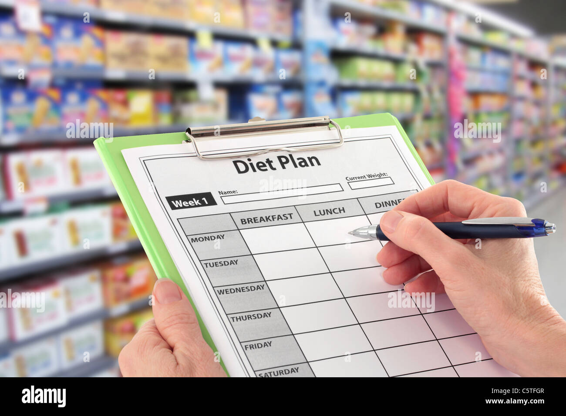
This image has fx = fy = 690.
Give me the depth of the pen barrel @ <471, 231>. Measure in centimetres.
47.8 centimetres.
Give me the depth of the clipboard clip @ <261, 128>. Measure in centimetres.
53.8 centimetres.
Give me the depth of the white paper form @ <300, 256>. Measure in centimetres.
47.8 centimetres.
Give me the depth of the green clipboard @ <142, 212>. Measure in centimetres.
46.7 centimetres.
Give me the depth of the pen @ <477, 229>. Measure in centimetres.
47.8 centimetres.
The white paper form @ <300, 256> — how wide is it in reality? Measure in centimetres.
20.2 centimetres.
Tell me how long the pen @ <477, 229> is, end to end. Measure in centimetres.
14.2 centimetres.
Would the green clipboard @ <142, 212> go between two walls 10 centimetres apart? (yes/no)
No.
